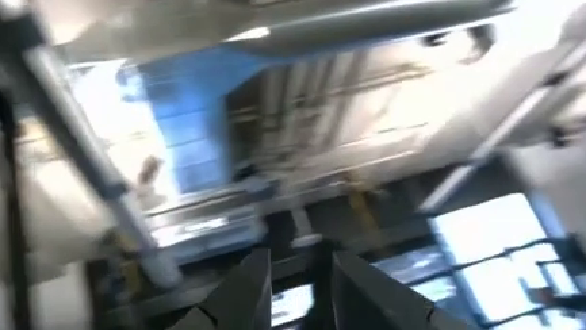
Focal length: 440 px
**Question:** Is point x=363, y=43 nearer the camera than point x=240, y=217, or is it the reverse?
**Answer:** Point x=363, y=43

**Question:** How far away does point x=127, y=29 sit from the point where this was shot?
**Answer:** Around 2.13 m

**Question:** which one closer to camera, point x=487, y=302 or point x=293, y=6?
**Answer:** Point x=293, y=6

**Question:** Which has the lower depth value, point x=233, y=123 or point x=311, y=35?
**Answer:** Point x=311, y=35

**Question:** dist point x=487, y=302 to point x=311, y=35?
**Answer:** Around 3.33 m

